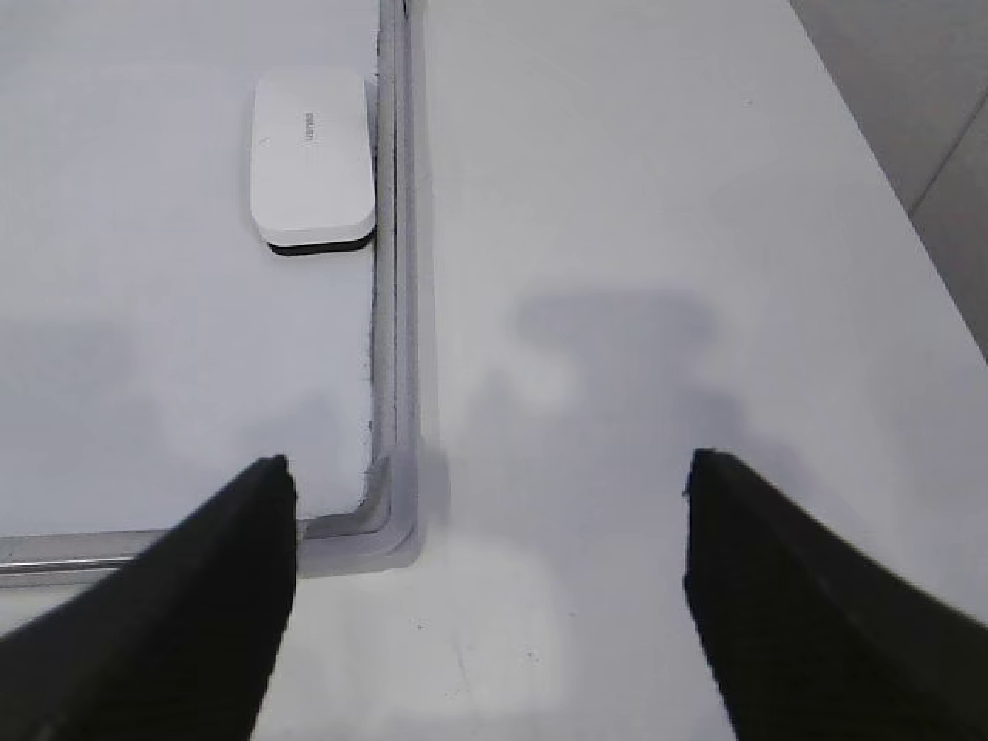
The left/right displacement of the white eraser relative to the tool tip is 0.09 metres left.
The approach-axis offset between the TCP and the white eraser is 0.33 metres.
